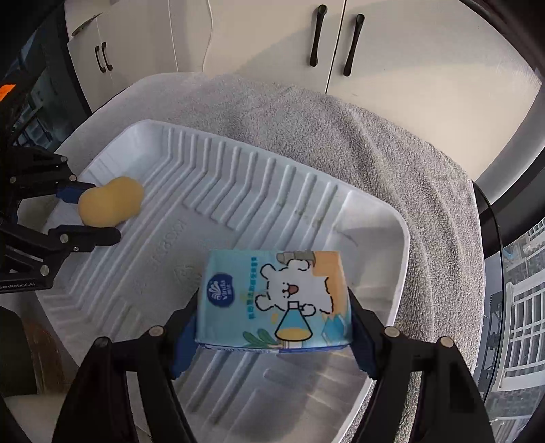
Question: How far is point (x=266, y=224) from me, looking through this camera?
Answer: 0.150 m.

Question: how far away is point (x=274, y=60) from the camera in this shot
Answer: 0.295 m.

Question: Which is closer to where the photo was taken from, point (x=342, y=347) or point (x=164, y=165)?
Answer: Point (x=342, y=347).

